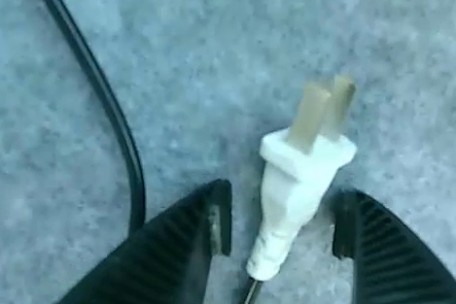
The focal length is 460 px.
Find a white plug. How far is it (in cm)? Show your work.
Position in the image: (304, 155)
Opposite edges: (260, 151), (324, 194)
Size in pixels = √((324 − 260)² + (194 − 151)²) = 77 px
True size ≈ 1.8 cm
Distance from the camera = focal length × true size ÷ size in pixels = 460 × 1.8 ÷ 77 = 10.8 cm
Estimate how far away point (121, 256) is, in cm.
9.3
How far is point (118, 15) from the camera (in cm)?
10.3
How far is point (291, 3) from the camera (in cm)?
10.4
